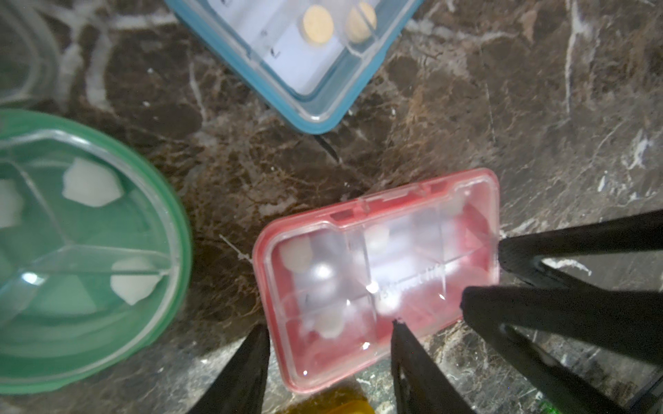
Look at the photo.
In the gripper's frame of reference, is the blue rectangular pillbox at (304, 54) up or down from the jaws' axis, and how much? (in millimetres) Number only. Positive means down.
-97
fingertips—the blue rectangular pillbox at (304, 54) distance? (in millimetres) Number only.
106
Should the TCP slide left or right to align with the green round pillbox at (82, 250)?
left
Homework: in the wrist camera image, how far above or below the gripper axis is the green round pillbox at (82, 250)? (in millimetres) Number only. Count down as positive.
-41
